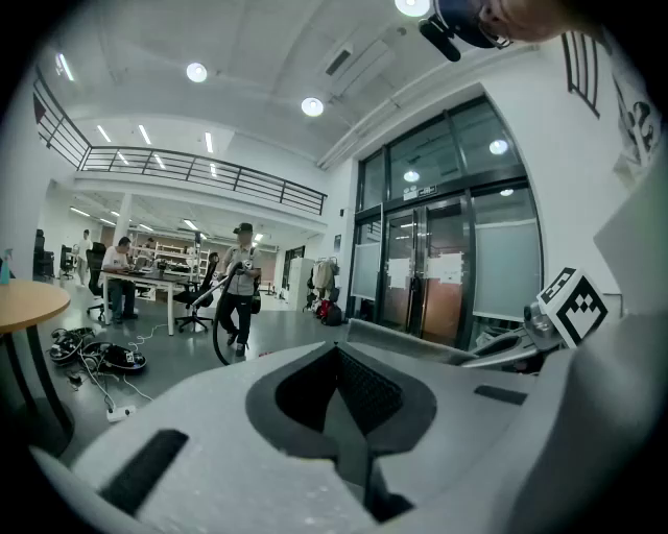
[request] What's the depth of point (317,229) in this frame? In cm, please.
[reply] It's about 458.8 cm away.
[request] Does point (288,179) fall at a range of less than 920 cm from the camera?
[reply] Yep.
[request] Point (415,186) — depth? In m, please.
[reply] It's roughly 2.744 m from the lens.
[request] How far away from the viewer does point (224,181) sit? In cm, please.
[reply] It's 330.7 cm away.
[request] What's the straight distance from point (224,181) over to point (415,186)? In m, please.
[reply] Somewhere around 4.548 m.
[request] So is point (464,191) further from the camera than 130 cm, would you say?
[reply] Yep.
